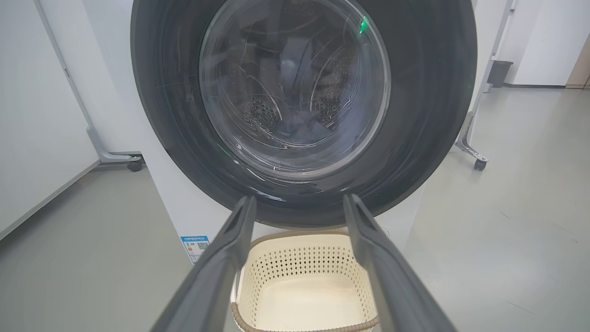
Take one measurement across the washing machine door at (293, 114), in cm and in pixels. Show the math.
Physical size ≈ 43.5 cm
Edge pixels: (146, 114), (465, 114)
Apparent size = 465 − 146 = 319 px
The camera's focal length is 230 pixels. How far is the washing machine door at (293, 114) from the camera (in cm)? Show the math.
Distance = focal length × physical size ÷ apparent size = 230 × 43.5 ÷ 319 = 31.4 cm
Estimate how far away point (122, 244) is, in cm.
56.6
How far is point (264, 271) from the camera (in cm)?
50.3
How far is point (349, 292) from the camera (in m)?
0.476
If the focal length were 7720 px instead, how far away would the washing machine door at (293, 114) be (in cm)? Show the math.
Distance = focal length × physical size ÷ apparent size = 7720 × 43.5 ÷ 319 = 1052.7 cm
